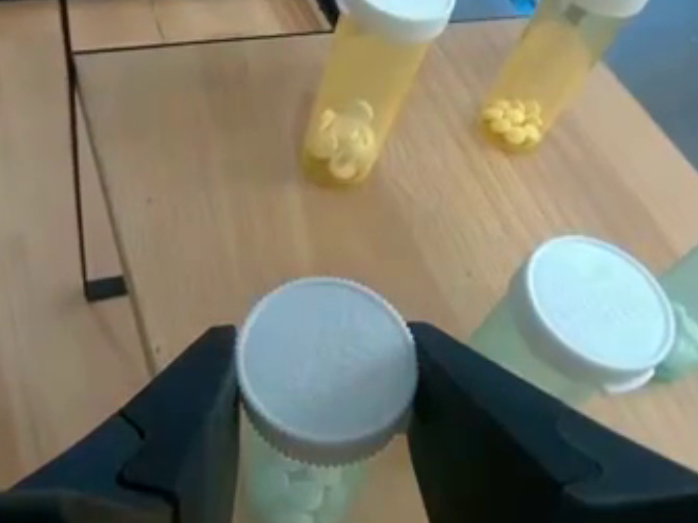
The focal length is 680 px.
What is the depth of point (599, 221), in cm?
20.8
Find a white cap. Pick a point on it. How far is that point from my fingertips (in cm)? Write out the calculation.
Where the fingertips would meet: pixel (329, 351), depth ≈ 10.9 cm
White cap: pixel (326, 351), depth ≈ 9.6 cm
Ahead = object depth - fingertip depth = 9.6 - 10.9 = -1.3 cm
Right of the fingertips ≈ -0.2 cm
Down from the fingertips ≈ -0.2 cm
Distance = √(ahead² + right² + down²) = √((-1.3)² + (-0.2)² + (-0.2)²) = 1.3 cm
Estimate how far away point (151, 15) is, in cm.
45.7
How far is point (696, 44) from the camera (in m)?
2.123
